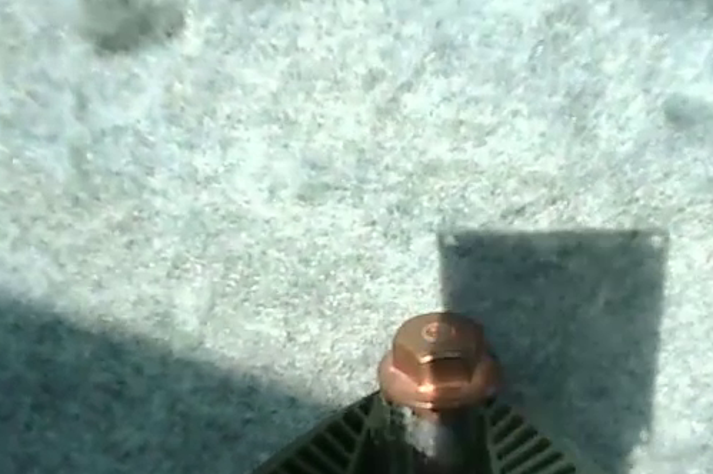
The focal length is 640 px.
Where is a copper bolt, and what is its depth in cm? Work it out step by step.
Position in the image: (439, 366)
Edges: (382, 361), (495, 361)
Size in the image = 495 - 382 = 113 px
Real size ≈ 1.9 cm
Distance from the camera = focal length · real size / size in the image = 640 · 1.9 / 113 = 10.8 cm
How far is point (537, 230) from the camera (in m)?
0.102
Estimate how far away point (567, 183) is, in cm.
9.9
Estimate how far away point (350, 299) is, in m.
0.108
